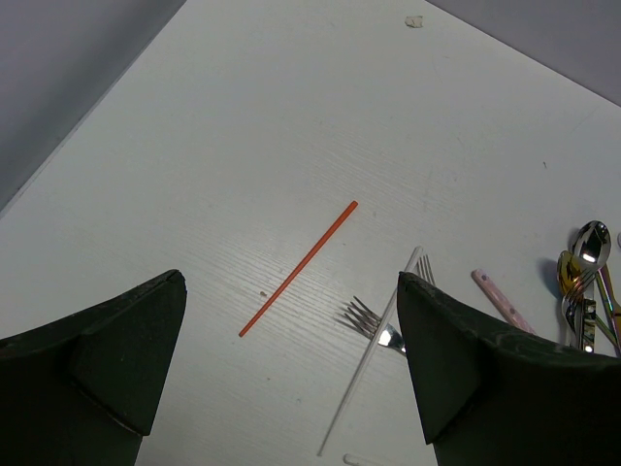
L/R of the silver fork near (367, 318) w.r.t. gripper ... right
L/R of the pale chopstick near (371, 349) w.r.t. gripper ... right
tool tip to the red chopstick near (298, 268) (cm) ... 24.1
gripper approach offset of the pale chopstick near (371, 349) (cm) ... 7.2
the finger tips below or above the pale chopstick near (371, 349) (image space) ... above
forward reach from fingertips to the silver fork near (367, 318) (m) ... 0.100
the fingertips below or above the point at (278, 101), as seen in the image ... below
